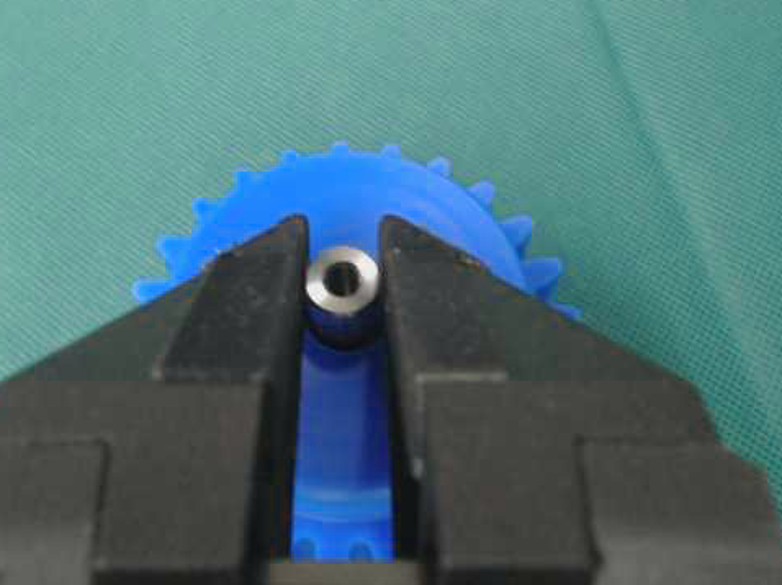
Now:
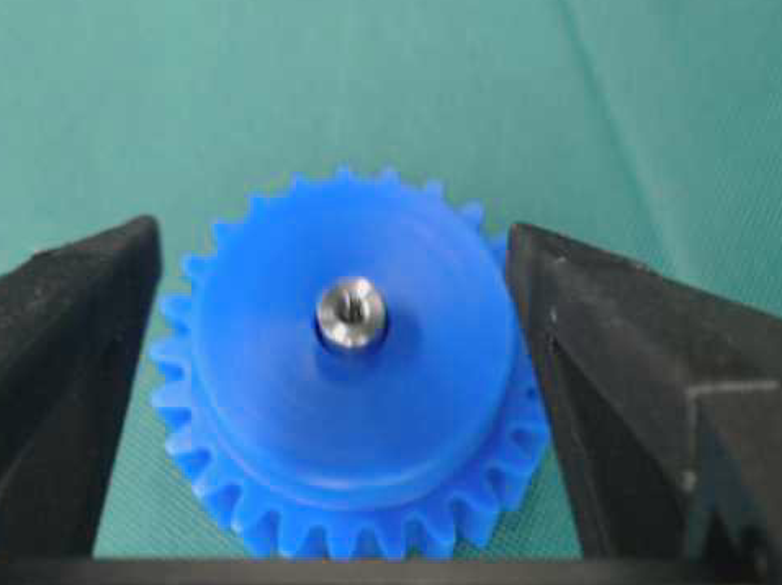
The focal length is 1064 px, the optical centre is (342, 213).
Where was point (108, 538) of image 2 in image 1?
hidden
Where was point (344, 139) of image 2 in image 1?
[341, 113]
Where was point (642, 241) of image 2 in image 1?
[666, 226]
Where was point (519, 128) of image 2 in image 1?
[532, 102]
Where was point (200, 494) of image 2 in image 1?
hidden
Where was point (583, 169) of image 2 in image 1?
[602, 147]
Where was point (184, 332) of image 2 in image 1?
hidden
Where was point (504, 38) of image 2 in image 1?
[517, 6]
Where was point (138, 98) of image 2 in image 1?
[117, 66]
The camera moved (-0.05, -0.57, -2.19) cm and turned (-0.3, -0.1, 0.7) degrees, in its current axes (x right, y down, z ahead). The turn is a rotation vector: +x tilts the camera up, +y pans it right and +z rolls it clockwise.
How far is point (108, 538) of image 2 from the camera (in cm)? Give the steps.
In image 1: hidden, so can't triangulate
Depth by eye ≈ 21.9 cm
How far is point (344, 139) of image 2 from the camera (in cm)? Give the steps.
In image 1: (341, 113)
Lens distortion: small
Corrected for the turn = (341, 113) rotated by (0.3, 0.1, -0.7) degrees = (342, 107)
Disparity in y = 107 − 139 = -32 px
Pixels from centre = 107 − 213 = -106 px
Depth = (focal length × move down − pixels from centre × move ahead) ÷ disparity = (1064 × (-0.57) − (-106) × (-2.19)) ÷ (-32) = (-606.48 − 232.14) ÷ (-32) = -838.62 ÷ (-32) = 26.2 cm
